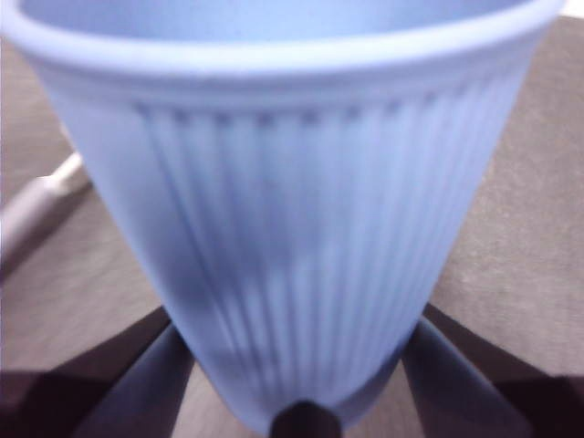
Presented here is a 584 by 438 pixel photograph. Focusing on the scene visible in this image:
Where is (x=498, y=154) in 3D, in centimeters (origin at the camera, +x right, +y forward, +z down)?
(16.9, 35.2, -5.4)

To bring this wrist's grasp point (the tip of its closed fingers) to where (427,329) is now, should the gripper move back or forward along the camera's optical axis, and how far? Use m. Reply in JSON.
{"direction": "back", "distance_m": 0.029}

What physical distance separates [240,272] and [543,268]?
10.74 inches

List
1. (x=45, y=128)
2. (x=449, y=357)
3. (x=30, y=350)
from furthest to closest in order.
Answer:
1. (x=45, y=128)
2. (x=30, y=350)
3. (x=449, y=357)

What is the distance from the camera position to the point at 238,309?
71mm

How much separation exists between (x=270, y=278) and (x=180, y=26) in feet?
0.23

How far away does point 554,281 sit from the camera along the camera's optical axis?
26.9cm

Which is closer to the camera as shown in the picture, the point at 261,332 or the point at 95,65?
the point at 95,65

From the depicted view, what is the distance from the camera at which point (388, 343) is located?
0.09 meters

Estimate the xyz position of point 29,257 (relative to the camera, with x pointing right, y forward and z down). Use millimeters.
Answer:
(-168, 258, 25)

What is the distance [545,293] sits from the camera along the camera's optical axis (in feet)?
0.86

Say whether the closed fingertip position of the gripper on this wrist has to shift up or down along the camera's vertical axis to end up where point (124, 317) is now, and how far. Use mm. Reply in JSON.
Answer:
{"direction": "down", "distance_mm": 31}

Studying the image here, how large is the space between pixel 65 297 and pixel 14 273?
40mm

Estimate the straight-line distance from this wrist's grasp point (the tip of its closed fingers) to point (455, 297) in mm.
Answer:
158

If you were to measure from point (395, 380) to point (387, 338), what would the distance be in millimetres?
153

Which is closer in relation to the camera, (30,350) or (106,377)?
(106,377)

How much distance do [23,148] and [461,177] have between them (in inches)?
14.11

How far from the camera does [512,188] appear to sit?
32.5 centimetres

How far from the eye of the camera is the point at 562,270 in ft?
0.90

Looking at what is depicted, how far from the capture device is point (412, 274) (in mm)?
72

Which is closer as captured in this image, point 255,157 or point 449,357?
point 255,157

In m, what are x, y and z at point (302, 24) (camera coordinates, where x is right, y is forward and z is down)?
(0.001, 0.111, -0.052)

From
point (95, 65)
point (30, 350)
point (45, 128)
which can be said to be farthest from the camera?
point (45, 128)

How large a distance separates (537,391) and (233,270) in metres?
0.05

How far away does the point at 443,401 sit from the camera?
9.7 centimetres

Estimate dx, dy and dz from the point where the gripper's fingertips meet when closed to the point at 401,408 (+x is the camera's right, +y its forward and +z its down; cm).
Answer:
(5.3, 7.7, 7.2)

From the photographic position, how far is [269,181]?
5.3 cm
